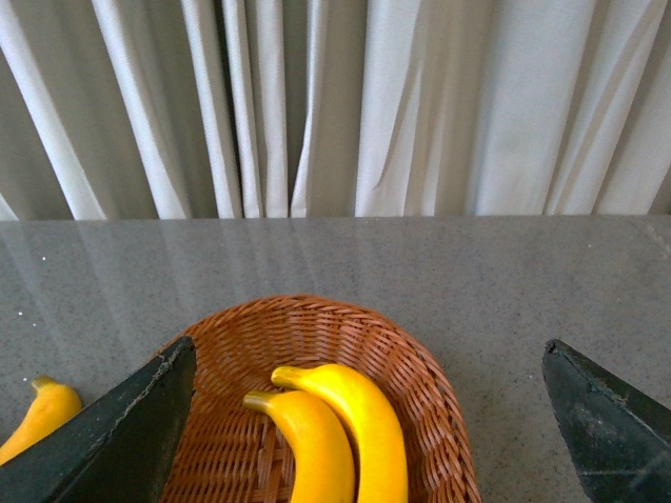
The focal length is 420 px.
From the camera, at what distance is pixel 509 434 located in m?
0.337

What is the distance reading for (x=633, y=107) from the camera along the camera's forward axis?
1.823 feet

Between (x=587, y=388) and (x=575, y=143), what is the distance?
0.589 meters

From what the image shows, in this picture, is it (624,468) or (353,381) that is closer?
(624,468)

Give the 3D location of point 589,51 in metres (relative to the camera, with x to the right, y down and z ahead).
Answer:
(0.308, -0.243, 0.506)

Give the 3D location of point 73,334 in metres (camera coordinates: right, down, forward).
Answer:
(-0.284, 0.090, 0.449)

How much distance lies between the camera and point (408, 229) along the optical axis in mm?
628

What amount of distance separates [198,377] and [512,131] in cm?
49.9

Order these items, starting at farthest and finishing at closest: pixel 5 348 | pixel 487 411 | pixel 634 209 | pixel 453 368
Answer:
1. pixel 634 209
2. pixel 5 348
3. pixel 453 368
4. pixel 487 411

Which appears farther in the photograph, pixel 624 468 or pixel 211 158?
pixel 211 158

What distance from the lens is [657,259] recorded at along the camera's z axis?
21.60 inches

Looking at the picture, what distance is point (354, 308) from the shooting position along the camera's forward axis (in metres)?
0.370

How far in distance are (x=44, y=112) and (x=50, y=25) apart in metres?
0.109

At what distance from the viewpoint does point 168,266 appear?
55.6 cm

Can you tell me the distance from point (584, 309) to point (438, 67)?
0.338 m

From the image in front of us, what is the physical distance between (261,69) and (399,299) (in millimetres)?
336

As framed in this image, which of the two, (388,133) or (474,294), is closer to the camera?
(474,294)

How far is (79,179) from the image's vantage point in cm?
62.9

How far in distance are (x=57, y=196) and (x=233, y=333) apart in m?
0.497

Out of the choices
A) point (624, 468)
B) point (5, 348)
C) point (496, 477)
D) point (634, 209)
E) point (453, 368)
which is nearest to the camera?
point (624, 468)

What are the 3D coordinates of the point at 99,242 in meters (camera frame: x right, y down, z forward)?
(-0.348, -0.013, 0.615)

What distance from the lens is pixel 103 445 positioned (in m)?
0.065

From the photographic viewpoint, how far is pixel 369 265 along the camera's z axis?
1.802ft
